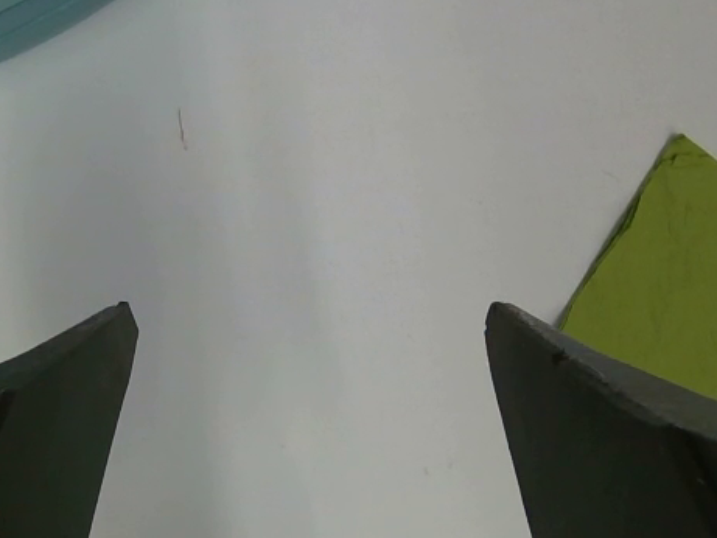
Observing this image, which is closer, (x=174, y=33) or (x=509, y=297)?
(x=174, y=33)

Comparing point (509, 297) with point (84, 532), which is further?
point (509, 297)

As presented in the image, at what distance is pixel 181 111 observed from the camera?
0.345 m

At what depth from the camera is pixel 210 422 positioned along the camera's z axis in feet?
1.116

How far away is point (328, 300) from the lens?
35.6cm

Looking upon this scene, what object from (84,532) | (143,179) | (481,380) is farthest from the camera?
(481,380)

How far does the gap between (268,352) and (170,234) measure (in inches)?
3.46

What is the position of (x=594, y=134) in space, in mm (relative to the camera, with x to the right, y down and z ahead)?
(150, -86, 395)

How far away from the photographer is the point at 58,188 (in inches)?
12.98

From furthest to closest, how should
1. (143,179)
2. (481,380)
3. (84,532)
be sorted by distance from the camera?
(481,380), (143,179), (84,532)

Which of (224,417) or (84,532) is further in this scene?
(224,417)

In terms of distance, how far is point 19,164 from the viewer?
32.6 cm

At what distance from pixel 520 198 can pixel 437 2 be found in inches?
5.25

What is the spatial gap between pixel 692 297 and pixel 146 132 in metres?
0.352

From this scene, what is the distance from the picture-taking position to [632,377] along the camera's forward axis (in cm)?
10.1

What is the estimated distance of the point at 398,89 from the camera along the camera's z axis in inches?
14.61

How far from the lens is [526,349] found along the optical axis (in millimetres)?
125

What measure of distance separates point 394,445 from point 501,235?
14.2 centimetres

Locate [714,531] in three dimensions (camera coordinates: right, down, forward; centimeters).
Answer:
(3.8, 2.8, 6.9)

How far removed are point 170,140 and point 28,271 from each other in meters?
0.108

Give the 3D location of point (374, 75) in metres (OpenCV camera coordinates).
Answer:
(0.009, -0.118, 0.369)

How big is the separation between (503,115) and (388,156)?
0.079m

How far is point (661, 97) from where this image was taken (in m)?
0.406
